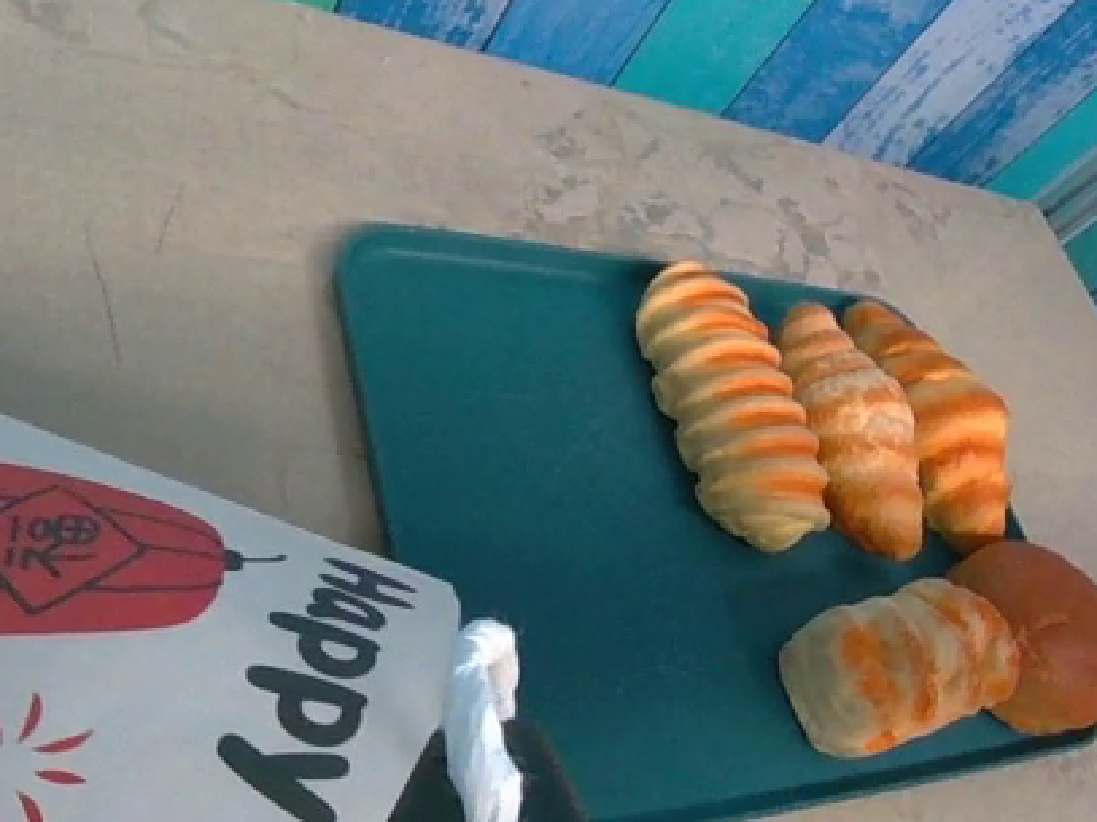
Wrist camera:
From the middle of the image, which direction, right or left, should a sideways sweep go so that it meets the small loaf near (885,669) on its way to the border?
right

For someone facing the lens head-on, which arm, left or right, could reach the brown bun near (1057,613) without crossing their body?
left

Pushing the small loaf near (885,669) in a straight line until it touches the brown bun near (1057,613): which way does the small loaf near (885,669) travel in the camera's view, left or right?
right

